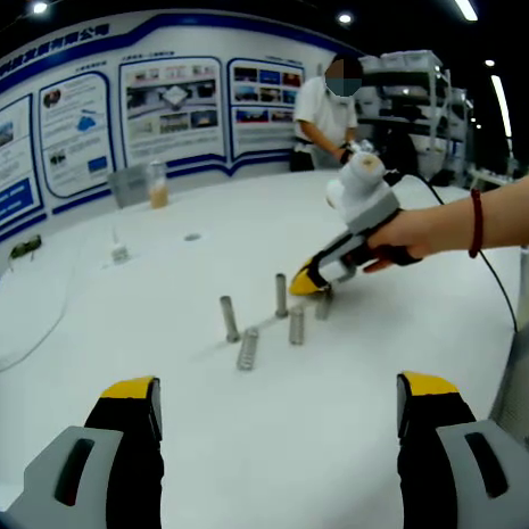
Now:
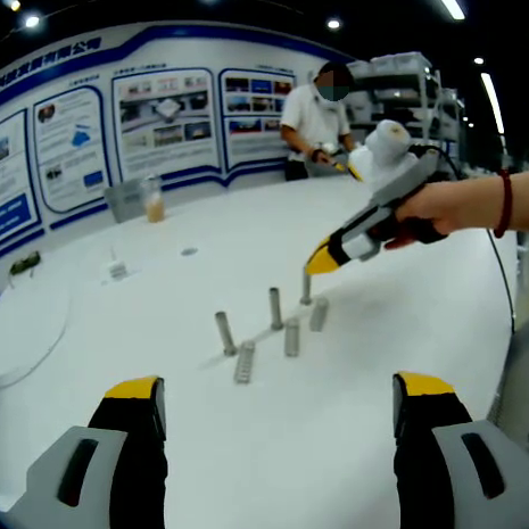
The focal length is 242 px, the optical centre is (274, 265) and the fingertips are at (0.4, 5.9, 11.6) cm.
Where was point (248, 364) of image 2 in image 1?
[252, 351]
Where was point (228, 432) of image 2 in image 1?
[229, 421]
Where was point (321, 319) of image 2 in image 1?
[326, 308]
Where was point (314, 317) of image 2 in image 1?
[320, 306]
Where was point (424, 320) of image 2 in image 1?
[427, 317]
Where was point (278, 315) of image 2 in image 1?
[283, 302]
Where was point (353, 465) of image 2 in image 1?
[355, 459]
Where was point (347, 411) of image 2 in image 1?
[351, 403]
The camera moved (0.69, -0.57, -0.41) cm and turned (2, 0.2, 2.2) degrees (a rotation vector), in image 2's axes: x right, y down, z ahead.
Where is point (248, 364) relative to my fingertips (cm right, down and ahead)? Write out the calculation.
Same point in image 1: (252, 351)
Lens distortion: small
Without the rotation = (252, 351) rotated by (-2, -0.2, -2.2) degrees = (254, 361)
Shift in x = 254 - 248 = 6 px, too small to triangulate
Depth by eye ≈ 24.8 cm
Right of the camera ≈ -2.8 cm
Down from the camera ≈ 10.9 cm
Offset = (right, down, depth) - fingertips = (-2.8, 10.9, 24.8) - (0.4, 5.9, 11.6) = (-3.2, 5.0, 13.2) cm
Is that point where the fingertips would close? no
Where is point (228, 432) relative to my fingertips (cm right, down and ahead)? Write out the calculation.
Same point in image 1: (229, 421)
Lens distortion: too large to triangulate
Depth by eye ≈ 17.7 cm
Right of the camera ≈ -4.2 cm
Down from the camera ≈ 15.1 cm
Offset = (right, down, depth) - fingertips = (-4.2, 15.1, 17.7) - (0.4, 5.9, 11.6) = (-4.6, 9.2, 6.1) cm
Is that point where the fingertips would close? no
